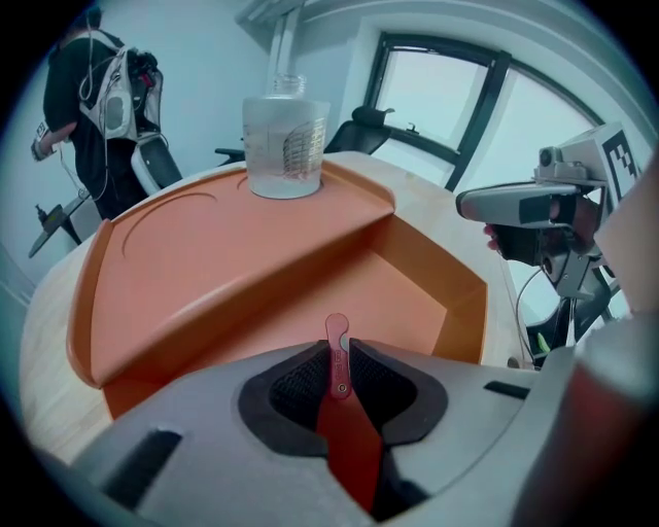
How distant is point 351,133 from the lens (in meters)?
0.887

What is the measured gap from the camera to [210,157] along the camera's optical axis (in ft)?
3.799

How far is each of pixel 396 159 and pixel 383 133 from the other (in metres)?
0.431

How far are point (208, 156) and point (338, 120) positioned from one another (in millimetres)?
1305

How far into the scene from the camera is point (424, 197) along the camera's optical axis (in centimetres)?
39.9

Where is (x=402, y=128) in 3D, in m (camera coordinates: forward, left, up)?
(0.934, -0.549, 1.070)

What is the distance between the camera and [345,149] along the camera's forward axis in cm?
90.8

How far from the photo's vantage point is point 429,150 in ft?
2.893

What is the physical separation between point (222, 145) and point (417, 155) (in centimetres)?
182.1

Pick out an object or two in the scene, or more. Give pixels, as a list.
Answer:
- open orange box (407, 294)

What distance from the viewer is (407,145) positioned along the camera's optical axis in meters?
0.973

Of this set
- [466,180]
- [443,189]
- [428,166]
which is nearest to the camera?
[443,189]

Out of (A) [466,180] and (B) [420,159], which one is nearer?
(A) [466,180]

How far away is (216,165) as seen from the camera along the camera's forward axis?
1250mm

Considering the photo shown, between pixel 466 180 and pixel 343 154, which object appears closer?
pixel 343 154

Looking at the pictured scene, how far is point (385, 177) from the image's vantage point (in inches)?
17.92

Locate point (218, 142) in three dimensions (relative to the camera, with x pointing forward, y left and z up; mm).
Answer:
(1117, 1137, 1219)

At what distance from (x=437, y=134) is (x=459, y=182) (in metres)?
0.398
